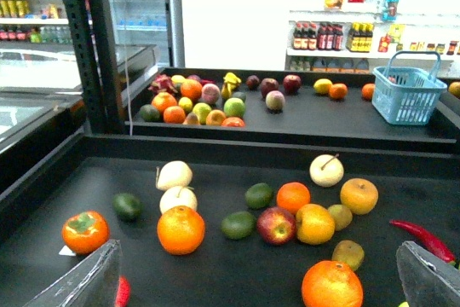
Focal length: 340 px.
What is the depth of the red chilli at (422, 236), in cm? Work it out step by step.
Physical size: about 14.3 cm
Edges: (401, 221), (455, 260)
Size in the image = sqrt((455 - 401)^2 + (260 - 221)^2) = 67 px
Depth = focal length * physical size / size in the image = 340 * 14.3 / 67 = 72.6 cm
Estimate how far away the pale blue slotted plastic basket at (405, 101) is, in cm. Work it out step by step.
Physical size: about 25.6 cm
Edges: (375, 87), (447, 89)
Size in the image = sqrt((447 - 375)^2 + (89 - 87)^2) = 72 px
Depth = focal length * physical size / size in the image = 340 * 25.6 / 72 = 120.9 cm
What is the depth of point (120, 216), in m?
0.773
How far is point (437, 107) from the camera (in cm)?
125.1
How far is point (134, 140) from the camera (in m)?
1.005
